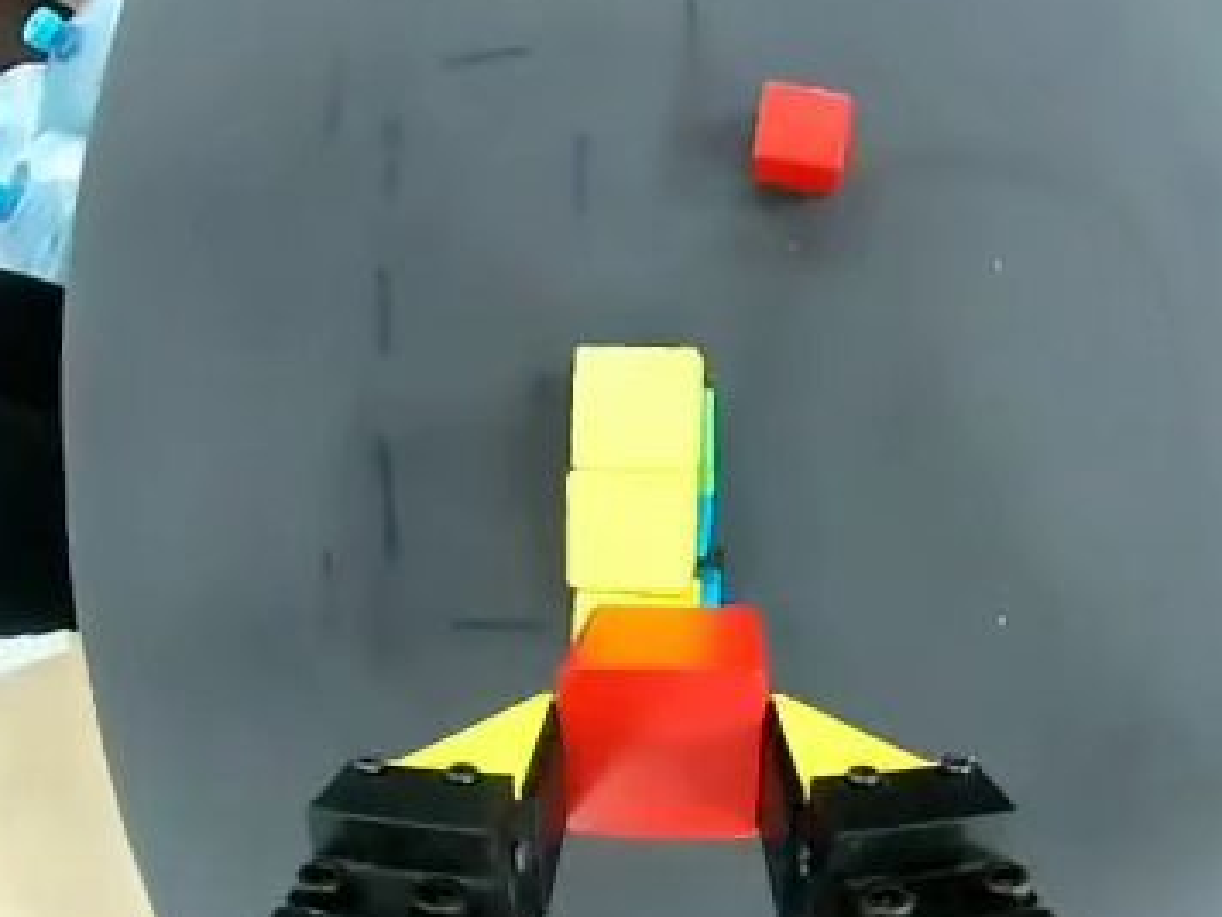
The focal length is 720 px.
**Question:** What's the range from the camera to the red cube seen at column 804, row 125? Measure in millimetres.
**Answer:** Its depth is about 228 millimetres.

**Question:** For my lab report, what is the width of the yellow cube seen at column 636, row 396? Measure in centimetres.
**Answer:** About 3.1 centimetres.

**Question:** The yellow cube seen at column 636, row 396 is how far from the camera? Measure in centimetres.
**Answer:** Its depth is about 17.5 centimetres.

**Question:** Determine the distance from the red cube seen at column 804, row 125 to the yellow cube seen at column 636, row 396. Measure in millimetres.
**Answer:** Approximately 123 millimetres.

